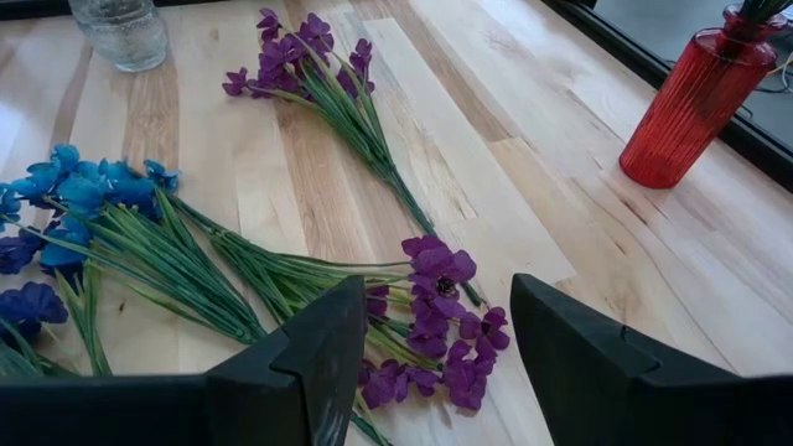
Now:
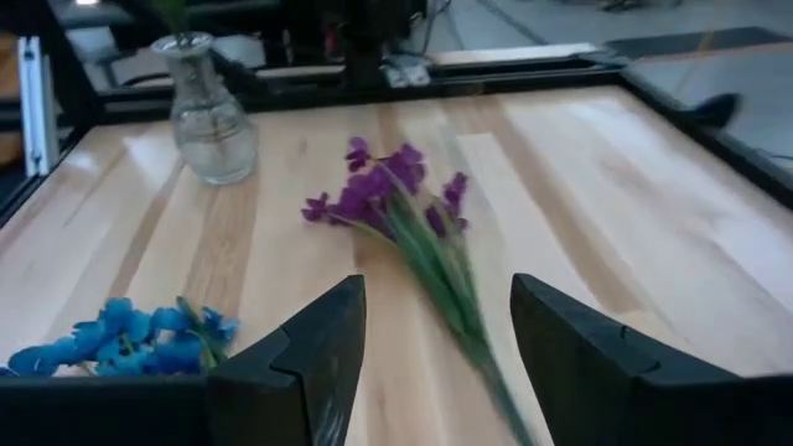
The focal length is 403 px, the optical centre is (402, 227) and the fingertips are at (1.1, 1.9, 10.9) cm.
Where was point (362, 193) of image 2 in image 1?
[277, 59]
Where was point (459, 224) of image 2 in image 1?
[367, 86]
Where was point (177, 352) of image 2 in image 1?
[132, 185]
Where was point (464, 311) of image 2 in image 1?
[373, 147]
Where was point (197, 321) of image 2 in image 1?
[141, 176]
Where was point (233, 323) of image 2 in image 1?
[176, 172]
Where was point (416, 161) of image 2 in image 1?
[324, 31]
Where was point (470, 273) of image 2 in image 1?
[376, 119]
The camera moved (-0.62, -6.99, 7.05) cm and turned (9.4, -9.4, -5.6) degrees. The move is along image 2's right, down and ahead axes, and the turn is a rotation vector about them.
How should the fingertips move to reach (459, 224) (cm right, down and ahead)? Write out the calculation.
In image 1: (367, 86)
Lens distortion: small
With the camera's turn undone = (367, 86) rotated by (-9.4, 9.4, 5.6) degrees = (444, 157)
Disparity in y = 157 - 224 = -67 px
Pixels from centre = 157 - 227 = -70 px
Depth = (focal length * move down - pixels from centre * move ahead) / disparity = (403 * (-6.99) - (-70) * 7.05) / (-67) = (-2816.97 - (-493.5)) / (-67) = -2323.47 / (-67) = 34.7 cm
Right of the camera = (x - centre x) * depth / focal length = (459 - 402) * 34.7 / 403 = 4.9 cm
Down from the camera = (y - centre y) * depth / focal length = (224 - 227) * 34.7 / 403 = -0.3 cm
Offset = (right, down, depth) - fingertips = (4.9, -0.3, 34.7) - (1.1, 1.9, 10.9) = (3.8, -2.2, 23.8) cm
Would closing now pinch that exact spot? no
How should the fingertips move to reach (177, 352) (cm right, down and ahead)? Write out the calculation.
In image 1: (132, 185)
Lens distortion: small
With the camera's turn undone = (132, 185) rotated by (-9.4, 9.4, 5.6) degrees = (222, 231)
Disparity in y = 231 - 352 = -121 px
Pixels from centre = 231 - 227 = 4 px
Depth = (focal length * move down - pixels from centre * move ahead) / disparity = (403 * (-6.99) - 4 * 7.05) / (-121) = (-2816.97 - 28.2) / (-121) = -2845.17 / (-121) = 23.5 cm
Right of the camera = (x - centre x) * depth / focal length = (177 - 402) * 23.5 / 403 = -13.1 cm
Down from the camera = (y - centre y) * depth / focal length = (352 - 227) * 23.5 / 403 = 7.3 cm
Offset = (right, down, depth) - fingertips = (-13.1, 7.3, 23.5) - (1.1, 1.9, 10.9) = (-14.2, 5.4, 12.6) cm
Would closing now pinch that exact spot? no
